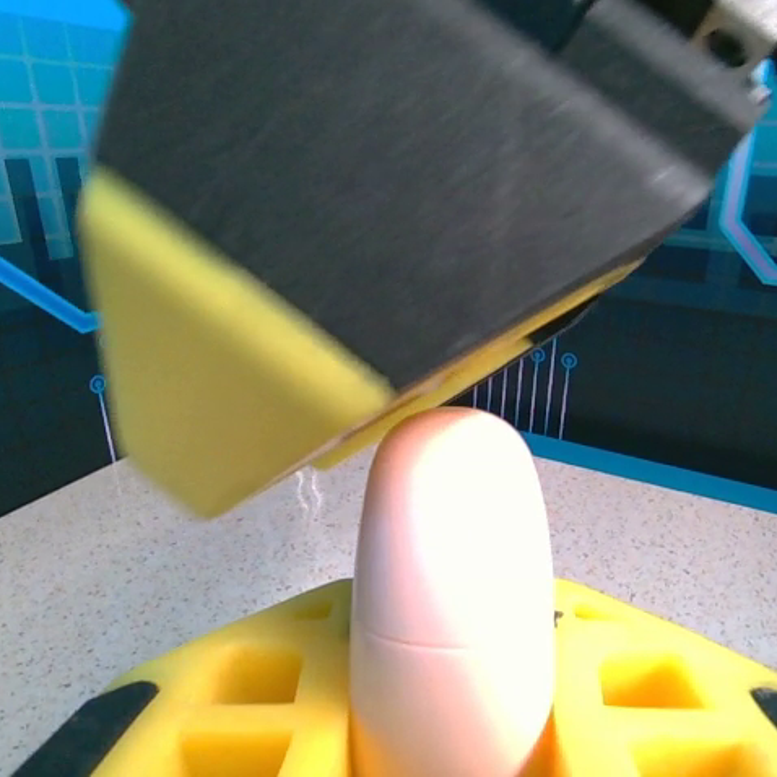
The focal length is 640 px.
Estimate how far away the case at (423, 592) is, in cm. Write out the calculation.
Physical size ≈ 1.9 cm
Edge pixels: (353, 592), (551, 592)
Size in the image = 551 - 353 = 198 px
Depth = focal length × physical size / size in the image = 640 × 1.9 / 198 = 6.1 cm
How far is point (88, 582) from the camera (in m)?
0.475
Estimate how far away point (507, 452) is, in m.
0.066
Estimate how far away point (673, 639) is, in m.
0.069
